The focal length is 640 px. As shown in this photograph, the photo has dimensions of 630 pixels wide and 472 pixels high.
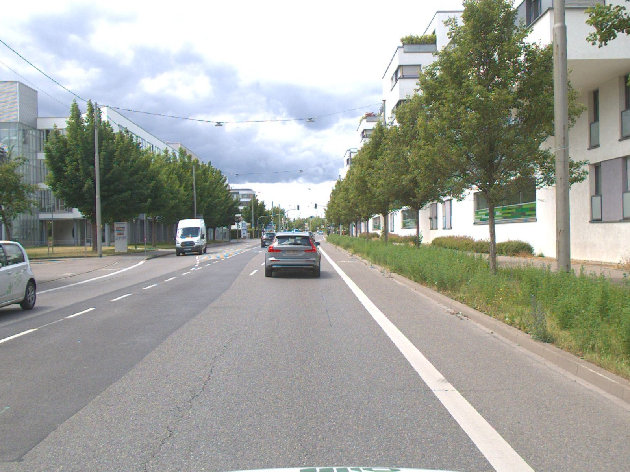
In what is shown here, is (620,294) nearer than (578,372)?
No

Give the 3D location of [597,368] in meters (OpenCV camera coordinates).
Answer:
(2.95, 1.32, 6.63)

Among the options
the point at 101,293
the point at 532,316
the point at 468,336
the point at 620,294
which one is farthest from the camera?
the point at 101,293

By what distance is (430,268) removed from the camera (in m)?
16.0

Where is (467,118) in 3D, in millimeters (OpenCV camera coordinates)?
(3761, -2763, 15665)

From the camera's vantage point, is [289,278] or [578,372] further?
[289,278]

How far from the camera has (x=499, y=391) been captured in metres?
6.08

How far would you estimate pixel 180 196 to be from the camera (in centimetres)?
6843

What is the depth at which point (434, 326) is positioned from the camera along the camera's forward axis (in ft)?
34.2

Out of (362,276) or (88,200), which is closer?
(362,276)

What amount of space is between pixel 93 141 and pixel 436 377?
4429 centimetres

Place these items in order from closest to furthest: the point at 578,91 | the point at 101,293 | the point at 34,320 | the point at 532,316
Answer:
the point at 532,316 → the point at 34,320 → the point at 578,91 → the point at 101,293

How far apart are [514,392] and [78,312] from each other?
9.72 meters

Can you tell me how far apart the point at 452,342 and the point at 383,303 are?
4.93 m

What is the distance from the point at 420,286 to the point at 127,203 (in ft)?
119

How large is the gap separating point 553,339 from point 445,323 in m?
2.75

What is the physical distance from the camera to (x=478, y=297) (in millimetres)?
12985

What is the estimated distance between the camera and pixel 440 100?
54.8ft

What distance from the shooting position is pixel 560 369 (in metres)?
7.14

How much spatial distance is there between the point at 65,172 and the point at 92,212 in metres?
3.82

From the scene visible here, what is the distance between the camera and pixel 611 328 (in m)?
7.10

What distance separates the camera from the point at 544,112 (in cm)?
1566

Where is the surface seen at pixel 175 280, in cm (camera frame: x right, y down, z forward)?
(-462, 141, 2106)
